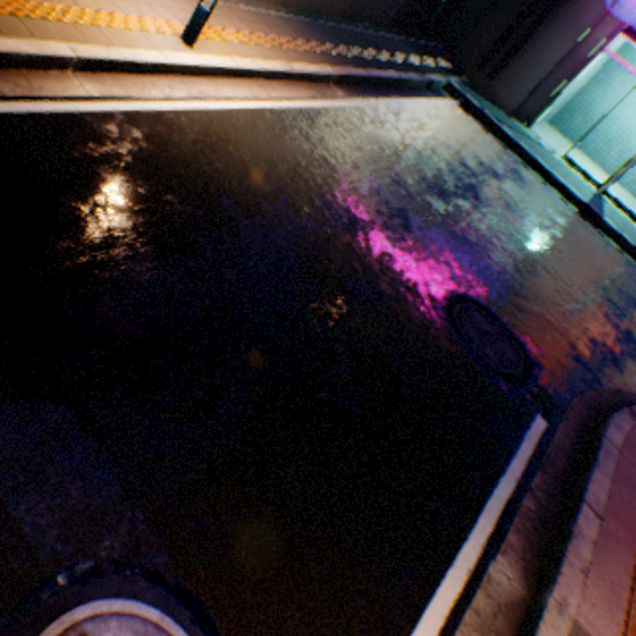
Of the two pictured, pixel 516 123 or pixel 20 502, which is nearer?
pixel 20 502

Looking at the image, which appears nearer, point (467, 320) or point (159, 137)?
point (159, 137)

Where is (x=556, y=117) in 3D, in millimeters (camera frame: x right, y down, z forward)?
(6954, -6040, 18931)

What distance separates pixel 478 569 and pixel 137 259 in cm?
350

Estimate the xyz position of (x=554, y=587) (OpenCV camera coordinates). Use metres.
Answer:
(1.71, 1.95, 5.11)

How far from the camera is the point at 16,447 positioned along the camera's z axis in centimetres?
340

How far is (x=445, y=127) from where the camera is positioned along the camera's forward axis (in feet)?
42.7

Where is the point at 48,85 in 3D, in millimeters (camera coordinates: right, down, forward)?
(-2604, -2253, 5669)

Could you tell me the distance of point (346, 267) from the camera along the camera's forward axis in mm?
6828

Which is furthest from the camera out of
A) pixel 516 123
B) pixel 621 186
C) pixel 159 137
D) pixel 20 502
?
pixel 621 186

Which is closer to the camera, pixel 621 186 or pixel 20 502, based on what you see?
pixel 20 502

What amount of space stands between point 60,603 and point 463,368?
15.7 ft

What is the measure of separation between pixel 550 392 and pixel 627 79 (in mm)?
13845

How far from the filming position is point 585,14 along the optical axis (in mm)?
14890

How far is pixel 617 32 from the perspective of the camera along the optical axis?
592 inches

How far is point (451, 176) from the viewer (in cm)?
1103

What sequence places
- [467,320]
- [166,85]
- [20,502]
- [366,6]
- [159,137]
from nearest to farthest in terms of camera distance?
[20,502] < [159,137] < [166,85] < [467,320] < [366,6]

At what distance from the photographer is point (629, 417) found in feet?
26.3

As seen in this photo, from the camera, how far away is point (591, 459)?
272 inches

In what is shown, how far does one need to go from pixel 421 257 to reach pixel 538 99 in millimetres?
10330

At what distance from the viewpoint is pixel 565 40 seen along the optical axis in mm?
15244

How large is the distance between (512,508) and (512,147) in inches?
437

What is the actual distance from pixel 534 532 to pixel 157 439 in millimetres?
3469
